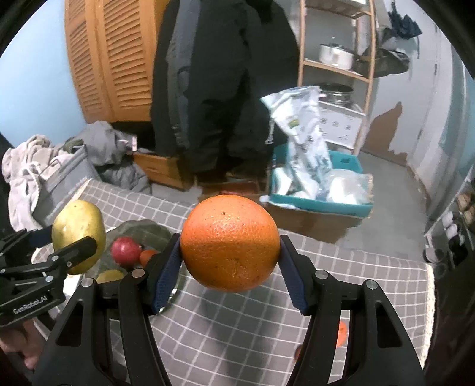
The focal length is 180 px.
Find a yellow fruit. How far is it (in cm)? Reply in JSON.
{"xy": [80, 219], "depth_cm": 12.9}
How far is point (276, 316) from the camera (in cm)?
27.6
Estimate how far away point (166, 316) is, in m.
0.272
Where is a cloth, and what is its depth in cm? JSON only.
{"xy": [106, 145], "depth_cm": 71.8}
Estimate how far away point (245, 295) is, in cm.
30.2
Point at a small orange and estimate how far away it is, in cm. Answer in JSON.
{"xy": [230, 240], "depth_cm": 9.2}
